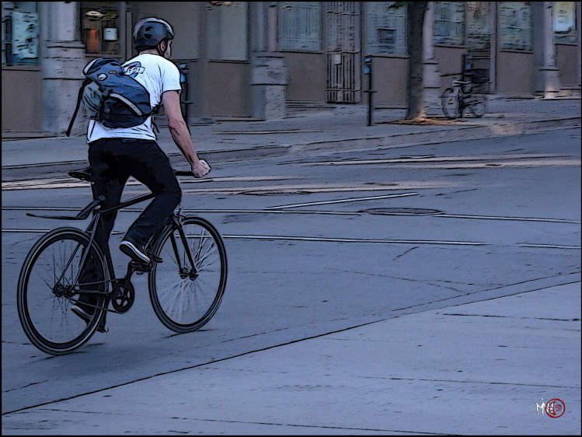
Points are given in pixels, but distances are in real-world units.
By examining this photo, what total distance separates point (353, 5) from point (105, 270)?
41754mm

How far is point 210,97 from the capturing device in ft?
160

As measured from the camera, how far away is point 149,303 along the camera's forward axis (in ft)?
47.8

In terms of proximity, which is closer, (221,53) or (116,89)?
(116,89)

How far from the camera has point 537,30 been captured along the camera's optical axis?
2450 inches

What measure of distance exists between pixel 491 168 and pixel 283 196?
6.25 meters

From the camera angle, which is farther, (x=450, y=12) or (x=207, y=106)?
(x=450, y=12)

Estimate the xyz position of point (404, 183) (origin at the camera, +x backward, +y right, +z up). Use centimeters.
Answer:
(-2760, 148, 45)

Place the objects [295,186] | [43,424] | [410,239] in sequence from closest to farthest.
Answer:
[43,424] < [410,239] < [295,186]

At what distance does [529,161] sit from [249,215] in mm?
10851

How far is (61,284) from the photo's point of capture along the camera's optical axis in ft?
39.3

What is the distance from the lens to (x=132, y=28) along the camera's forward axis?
1930 inches

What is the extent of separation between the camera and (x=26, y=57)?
4257 cm

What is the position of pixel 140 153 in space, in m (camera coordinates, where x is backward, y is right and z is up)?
(-12.24, -0.87, 0.38)

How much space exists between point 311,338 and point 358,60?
137ft

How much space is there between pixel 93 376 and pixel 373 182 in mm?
17258

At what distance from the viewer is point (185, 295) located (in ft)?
43.3

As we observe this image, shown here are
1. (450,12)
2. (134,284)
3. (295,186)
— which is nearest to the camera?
(134,284)

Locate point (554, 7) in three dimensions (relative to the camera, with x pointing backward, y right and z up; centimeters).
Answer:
(-6288, 783, 627)

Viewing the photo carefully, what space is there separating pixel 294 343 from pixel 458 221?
30.8 feet

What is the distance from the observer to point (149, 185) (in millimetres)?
12568

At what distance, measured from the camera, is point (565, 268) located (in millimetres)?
16969

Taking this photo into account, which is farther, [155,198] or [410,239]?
[410,239]
